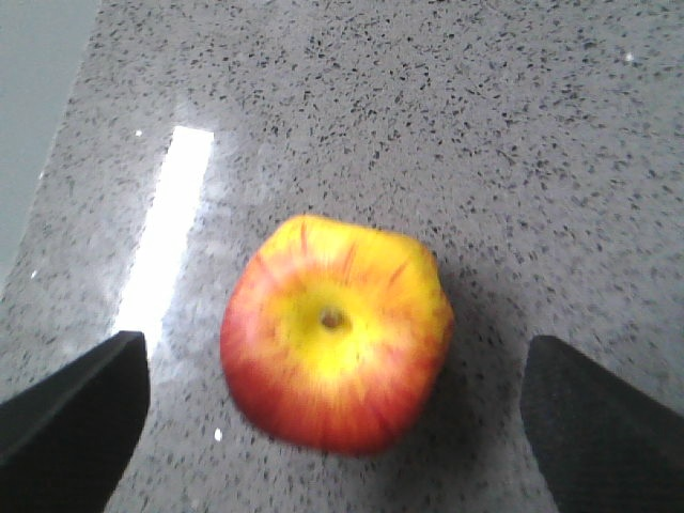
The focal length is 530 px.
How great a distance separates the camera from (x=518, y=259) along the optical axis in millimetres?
209

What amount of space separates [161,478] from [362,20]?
210 mm

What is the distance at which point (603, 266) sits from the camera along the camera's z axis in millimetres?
205

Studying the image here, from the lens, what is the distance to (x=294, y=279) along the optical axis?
154 millimetres

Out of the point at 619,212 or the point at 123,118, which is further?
the point at 123,118

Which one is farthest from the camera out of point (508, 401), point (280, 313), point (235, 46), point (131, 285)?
point (235, 46)

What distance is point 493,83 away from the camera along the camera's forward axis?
0.23 metres

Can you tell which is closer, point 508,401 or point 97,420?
point 97,420

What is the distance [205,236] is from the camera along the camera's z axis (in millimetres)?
225

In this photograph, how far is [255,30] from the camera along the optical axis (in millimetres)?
244

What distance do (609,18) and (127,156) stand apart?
21.7 centimetres

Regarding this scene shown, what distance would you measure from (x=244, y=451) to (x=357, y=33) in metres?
0.18

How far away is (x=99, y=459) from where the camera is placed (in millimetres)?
93

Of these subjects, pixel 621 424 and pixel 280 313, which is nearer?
pixel 621 424

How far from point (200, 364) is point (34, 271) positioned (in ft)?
0.28

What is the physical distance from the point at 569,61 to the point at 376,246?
137 mm

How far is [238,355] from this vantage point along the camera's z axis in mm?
149

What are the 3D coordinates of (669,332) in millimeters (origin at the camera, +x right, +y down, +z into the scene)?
(120, 36, 197)

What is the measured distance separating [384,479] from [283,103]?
0.16m

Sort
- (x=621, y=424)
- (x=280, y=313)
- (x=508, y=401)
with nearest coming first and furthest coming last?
(x=621, y=424) < (x=280, y=313) < (x=508, y=401)

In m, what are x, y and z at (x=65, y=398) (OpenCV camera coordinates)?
(-0.044, 0.026, 0.084)

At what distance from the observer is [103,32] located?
0.819ft

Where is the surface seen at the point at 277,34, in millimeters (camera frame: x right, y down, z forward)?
(-31, -92, 243)
